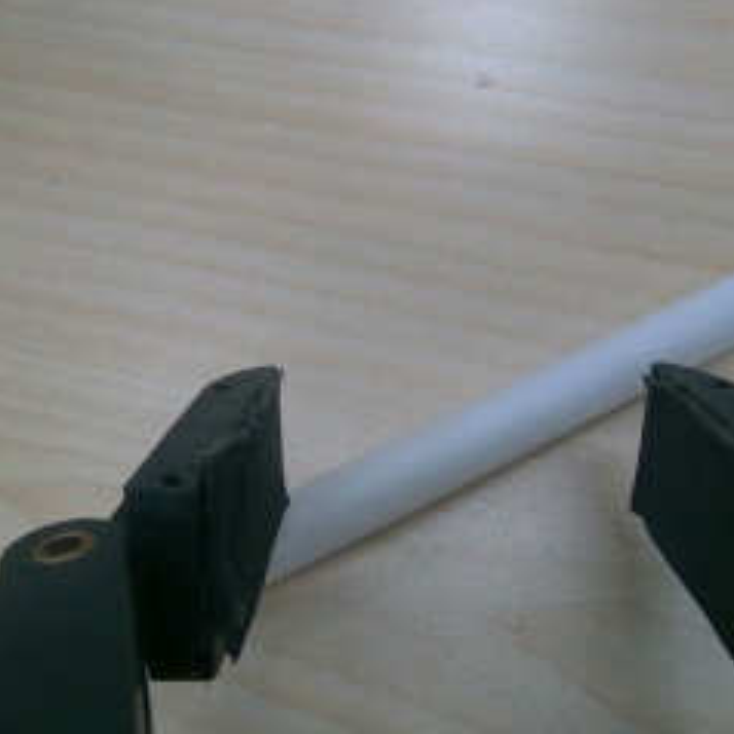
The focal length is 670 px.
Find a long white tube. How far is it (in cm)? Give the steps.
Location: (461, 448)
Edge pixels: (584, 348), (613, 406)
Size in pixels = sqrt((613 - 584)^2 + (406 - 348)^2) = 65 px
True size ≈ 1.2 cm
Distance from the camera = focal length * true size / size in pixels = 670 * 1.2 / 65 = 12.4 cm
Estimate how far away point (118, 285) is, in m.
0.14
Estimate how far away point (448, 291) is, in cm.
13.6
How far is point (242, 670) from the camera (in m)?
0.11
